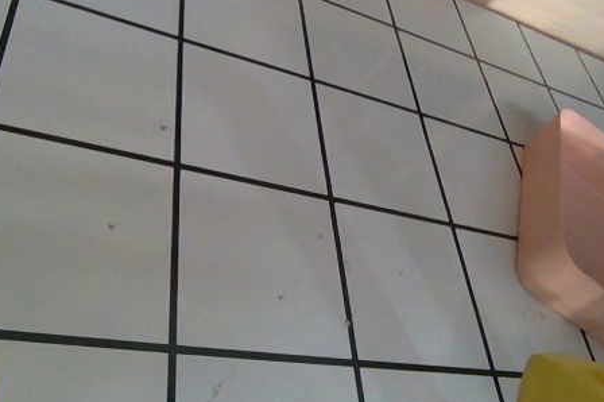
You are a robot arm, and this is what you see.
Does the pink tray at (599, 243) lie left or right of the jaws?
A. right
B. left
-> A
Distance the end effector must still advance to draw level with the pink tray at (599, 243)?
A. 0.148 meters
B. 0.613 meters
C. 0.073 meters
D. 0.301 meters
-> D
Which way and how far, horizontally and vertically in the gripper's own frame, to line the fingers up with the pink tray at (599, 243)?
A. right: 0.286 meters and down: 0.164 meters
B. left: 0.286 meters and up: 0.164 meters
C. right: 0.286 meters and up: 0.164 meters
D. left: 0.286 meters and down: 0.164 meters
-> A
